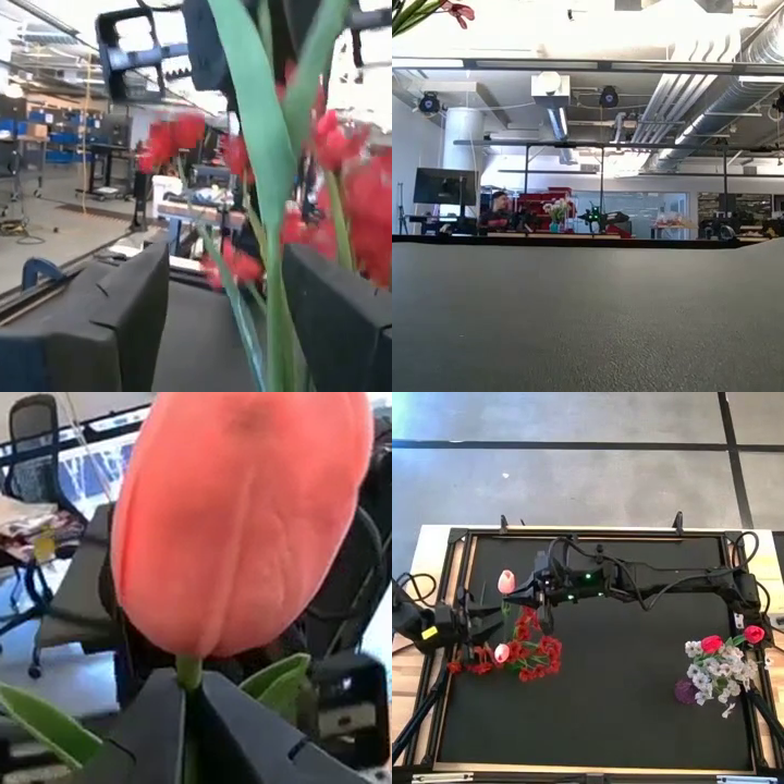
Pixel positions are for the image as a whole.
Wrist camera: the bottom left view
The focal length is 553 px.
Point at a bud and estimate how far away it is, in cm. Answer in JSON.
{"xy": [239, 481], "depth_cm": 8.8}
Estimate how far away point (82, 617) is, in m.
0.847
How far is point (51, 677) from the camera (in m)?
2.421
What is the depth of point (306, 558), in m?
0.096
